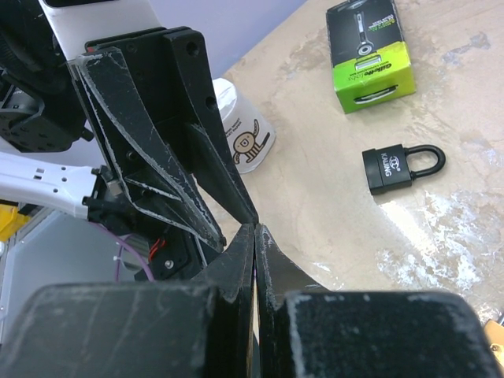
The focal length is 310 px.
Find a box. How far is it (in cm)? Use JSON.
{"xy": [370, 57], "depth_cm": 41.5}
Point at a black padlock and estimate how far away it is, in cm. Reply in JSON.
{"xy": [386, 164], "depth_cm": 36.7}
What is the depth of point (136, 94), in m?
0.163
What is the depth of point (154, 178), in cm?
19.3
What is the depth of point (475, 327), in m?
0.031
